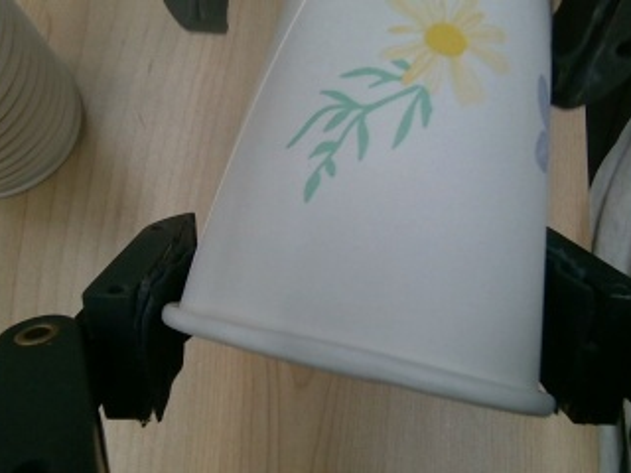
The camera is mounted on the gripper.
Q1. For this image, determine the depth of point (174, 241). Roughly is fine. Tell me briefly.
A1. From the lens, point (174, 241) is about 3 in away.

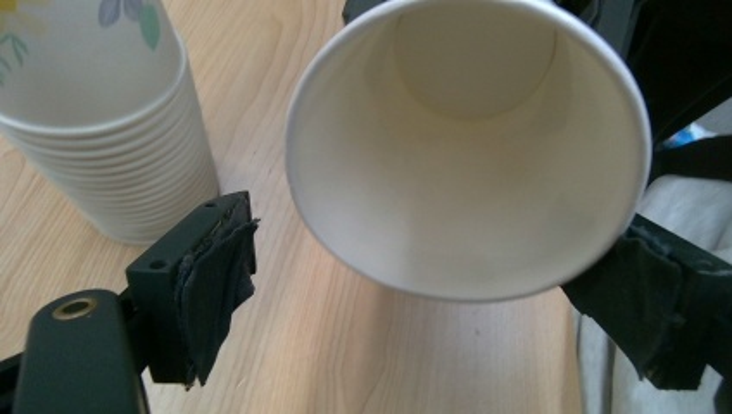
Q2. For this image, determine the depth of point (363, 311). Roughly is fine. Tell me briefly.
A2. From the lens, point (363, 311) is about 8 in away.

